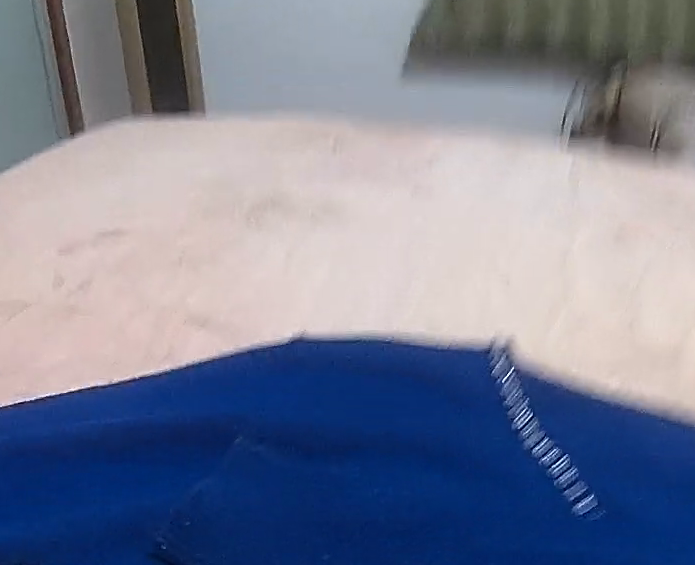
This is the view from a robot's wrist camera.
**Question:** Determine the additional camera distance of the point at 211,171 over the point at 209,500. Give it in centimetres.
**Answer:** Subtracting the depth of the point at 209,500 from that of the point at 211,171 gives 36.9 centimeters.

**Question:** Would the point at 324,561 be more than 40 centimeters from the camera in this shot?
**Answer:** nope

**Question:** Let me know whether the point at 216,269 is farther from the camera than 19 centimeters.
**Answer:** yep

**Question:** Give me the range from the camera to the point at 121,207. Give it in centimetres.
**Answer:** The camera sees the point at 121,207 at a depth of 55.6 centimeters.

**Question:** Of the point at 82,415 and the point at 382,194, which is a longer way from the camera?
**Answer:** Of the pair the point at 82,415 and the point at 382,194, the one farther out is the point at 382,194.

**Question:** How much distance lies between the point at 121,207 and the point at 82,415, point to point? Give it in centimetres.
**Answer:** Measured point to point, the point at 121,207 and the point at 82,415 are 28.0 centimeters apart.

